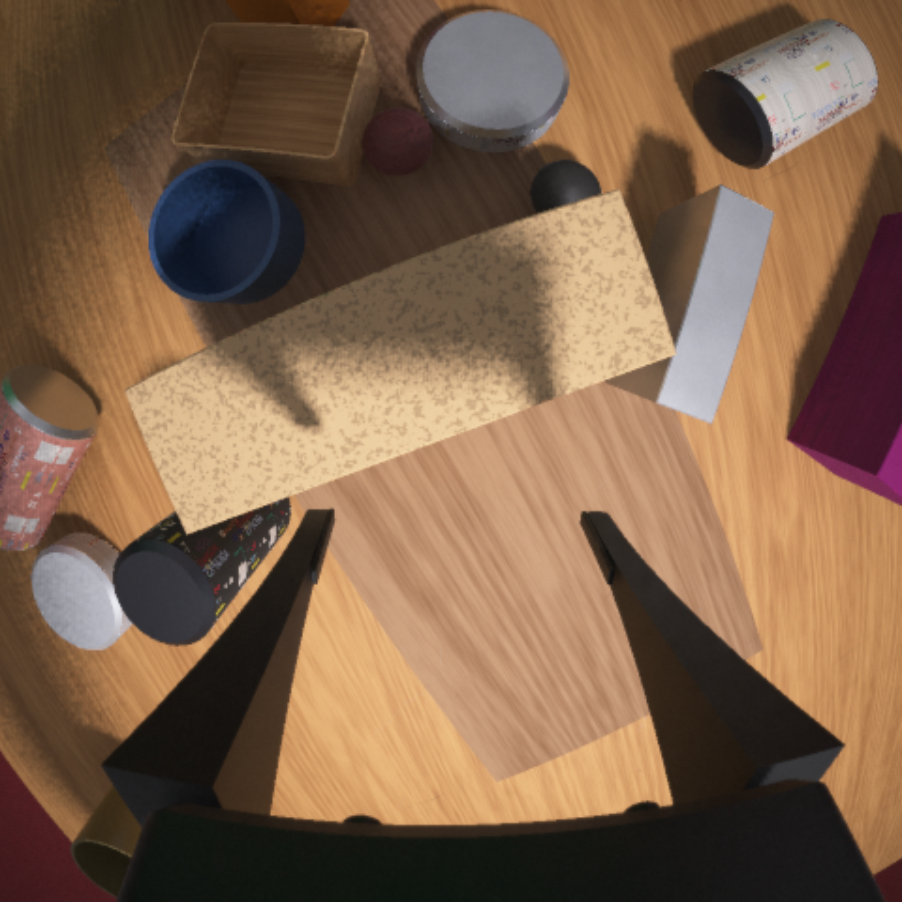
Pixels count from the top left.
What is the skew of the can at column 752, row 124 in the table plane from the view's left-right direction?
about 34°
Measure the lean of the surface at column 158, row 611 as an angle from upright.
about 90°
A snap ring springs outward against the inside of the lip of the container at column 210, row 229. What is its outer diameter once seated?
about 6.9 centimeters
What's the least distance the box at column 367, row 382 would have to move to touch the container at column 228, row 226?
about 3.1 centimeters
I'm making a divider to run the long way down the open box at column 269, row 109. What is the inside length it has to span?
about 9.1 centimeters
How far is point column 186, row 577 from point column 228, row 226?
about 21.2 centimeters
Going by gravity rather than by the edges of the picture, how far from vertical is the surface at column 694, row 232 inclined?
about 0°
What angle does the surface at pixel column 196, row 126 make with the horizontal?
about 90°
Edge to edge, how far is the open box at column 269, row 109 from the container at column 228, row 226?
about 0.5 centimeters
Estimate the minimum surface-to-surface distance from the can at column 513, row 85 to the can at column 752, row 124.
about 7.8 centimeters
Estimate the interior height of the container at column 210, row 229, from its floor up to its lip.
about 5.0 centimeters
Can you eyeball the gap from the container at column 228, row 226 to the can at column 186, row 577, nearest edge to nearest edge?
about 10.1 centimeters
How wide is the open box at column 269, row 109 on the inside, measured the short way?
about 7.3 centimeters
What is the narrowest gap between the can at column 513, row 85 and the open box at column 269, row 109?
about 2.3 centimeters
